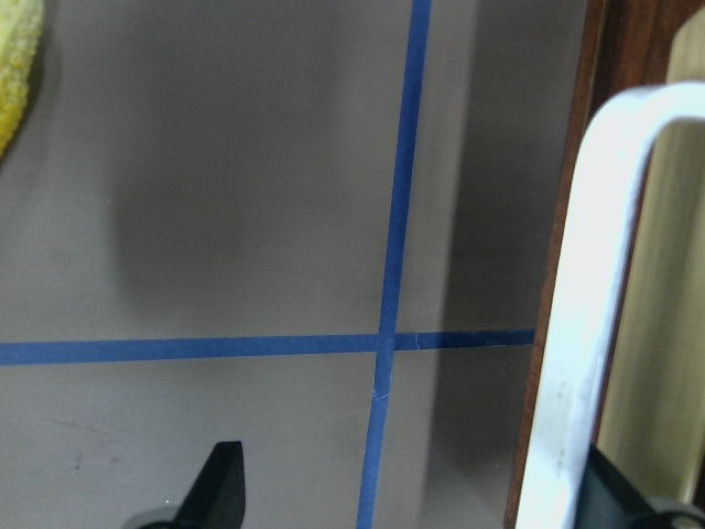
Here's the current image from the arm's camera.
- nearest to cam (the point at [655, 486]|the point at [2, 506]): the point at [655, 486]
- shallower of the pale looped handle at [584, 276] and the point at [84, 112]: the pale looped handle at [584, 276]
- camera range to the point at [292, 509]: 28.2cm
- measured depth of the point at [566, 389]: 11.7cm
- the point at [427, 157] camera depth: 26.1cm
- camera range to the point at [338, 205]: 25.1cm
